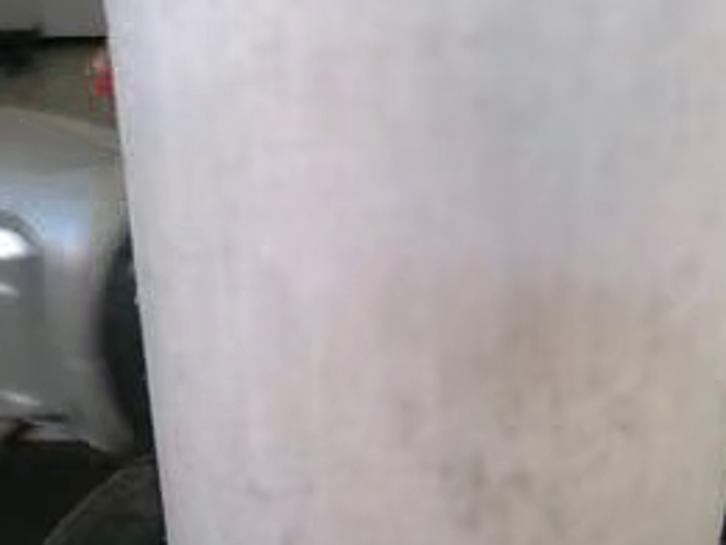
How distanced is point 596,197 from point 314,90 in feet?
0.05

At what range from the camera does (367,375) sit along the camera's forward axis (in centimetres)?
5.4

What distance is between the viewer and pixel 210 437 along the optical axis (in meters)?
0.06

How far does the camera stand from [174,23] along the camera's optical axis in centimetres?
5.6

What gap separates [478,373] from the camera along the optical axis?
0.177 ft

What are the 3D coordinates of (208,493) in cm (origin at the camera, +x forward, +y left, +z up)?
(6.0, 0.8, -1.2)

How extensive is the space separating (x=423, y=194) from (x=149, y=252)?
1.7 cm

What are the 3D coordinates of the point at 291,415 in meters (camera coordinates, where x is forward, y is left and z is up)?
(0.056, 0.004, -0.007)

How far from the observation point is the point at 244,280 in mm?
56

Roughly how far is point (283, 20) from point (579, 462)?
0.03 meters

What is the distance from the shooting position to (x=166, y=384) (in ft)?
0.20

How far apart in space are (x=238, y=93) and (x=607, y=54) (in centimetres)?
1.7

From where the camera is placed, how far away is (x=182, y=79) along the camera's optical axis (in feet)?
0.18

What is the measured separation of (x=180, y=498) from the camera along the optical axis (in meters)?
0.06

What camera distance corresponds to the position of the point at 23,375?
21.7 centimetres

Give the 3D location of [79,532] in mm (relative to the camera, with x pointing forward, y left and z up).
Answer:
(74, 19, -17)
